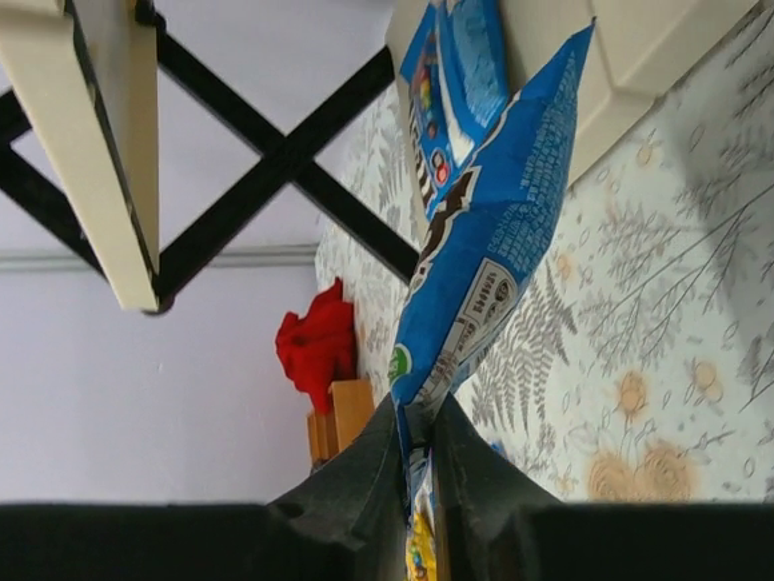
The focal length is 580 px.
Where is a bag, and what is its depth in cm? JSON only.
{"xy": [491, 230], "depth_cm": 13.5}
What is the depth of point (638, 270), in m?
0.256
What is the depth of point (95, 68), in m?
0.191
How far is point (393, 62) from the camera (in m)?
0.483
